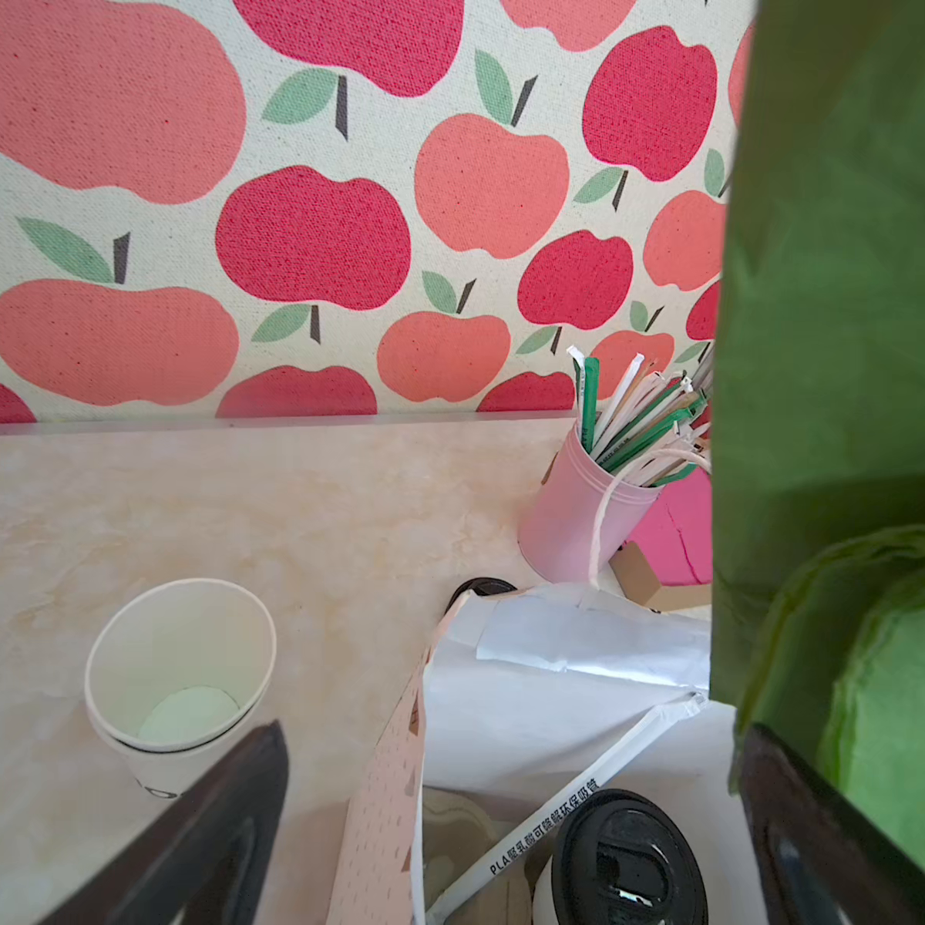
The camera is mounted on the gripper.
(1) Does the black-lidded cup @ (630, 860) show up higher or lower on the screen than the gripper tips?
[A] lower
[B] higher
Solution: A
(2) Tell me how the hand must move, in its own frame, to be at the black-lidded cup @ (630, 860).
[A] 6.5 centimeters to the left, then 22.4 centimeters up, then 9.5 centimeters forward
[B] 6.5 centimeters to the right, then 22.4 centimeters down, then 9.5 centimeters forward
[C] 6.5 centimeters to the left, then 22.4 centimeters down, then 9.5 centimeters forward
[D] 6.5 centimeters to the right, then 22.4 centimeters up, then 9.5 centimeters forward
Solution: B
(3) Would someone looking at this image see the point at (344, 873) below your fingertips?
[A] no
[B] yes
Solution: B
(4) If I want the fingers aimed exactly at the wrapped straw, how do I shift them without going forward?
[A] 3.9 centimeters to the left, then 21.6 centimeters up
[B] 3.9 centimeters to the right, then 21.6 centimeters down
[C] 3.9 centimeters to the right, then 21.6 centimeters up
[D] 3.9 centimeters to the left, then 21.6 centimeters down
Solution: B
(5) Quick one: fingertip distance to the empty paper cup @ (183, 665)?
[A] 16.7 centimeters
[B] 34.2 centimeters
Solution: B
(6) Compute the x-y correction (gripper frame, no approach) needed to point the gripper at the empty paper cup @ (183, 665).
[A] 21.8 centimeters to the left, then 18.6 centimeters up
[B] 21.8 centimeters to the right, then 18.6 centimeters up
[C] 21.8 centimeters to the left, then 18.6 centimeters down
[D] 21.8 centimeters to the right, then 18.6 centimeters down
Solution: C
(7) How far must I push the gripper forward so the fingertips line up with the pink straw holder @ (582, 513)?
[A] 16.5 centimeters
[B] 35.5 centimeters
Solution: B
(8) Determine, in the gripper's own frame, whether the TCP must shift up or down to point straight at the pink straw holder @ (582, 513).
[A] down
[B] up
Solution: A
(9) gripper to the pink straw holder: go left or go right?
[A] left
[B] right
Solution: B
